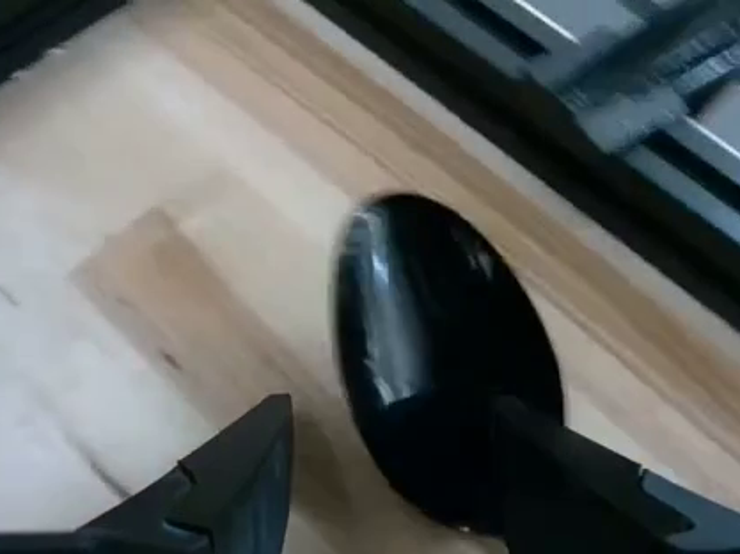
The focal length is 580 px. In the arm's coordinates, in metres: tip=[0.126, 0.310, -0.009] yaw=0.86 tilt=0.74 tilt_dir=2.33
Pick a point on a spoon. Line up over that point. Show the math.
Spoon: at (444, 356)
Going straight down, the gripper lands at: (401, 427)
Error right in the picture ≈ 0.009 m
Error up in the picture ≈ 0.014 m
Picture right, in the arm's axes = (cos(yaw), sin(yaw)) = (cos(0.86), sin(0.86)) = (0.652, 0.758)
Picture up, in the arm's axes = (-sin(yaw), cos(yaw)) = (-0.758, 0.652)
Move = error right × picture right + error up × picture up = 0.009 × (0.652, 0.758) + 0.014 × (-0.758, 0.652) = (-0.005, 0.016) m
Target = tip + move = (0.126, 0.310) + (-0.005, 0.016) = (0.121, 0.326) m
Distance to move = √((-0.005)² + 0.016²) = 0.017 m
Lined up already (within 0.02 m)? 0.017 < 0.02, so yes
